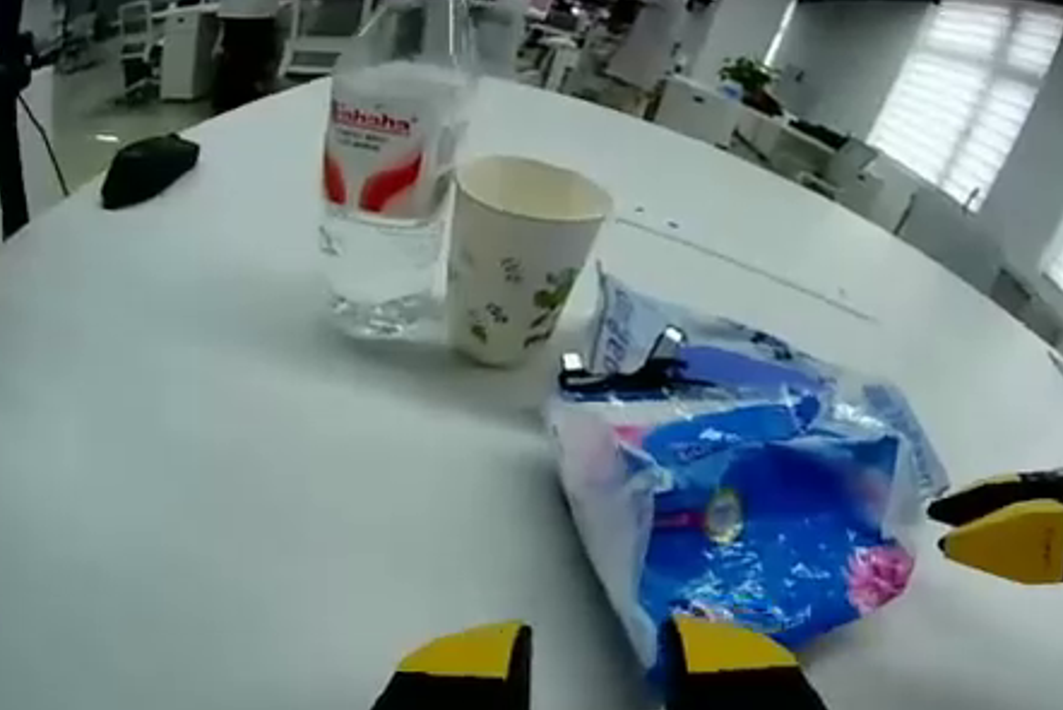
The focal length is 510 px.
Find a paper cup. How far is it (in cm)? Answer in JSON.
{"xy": [515, 256], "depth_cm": 18.4}
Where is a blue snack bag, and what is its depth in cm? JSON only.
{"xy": [744, 521], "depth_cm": 16.8}
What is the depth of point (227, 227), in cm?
24.6
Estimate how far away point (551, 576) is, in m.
0.17
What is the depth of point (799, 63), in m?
4.78
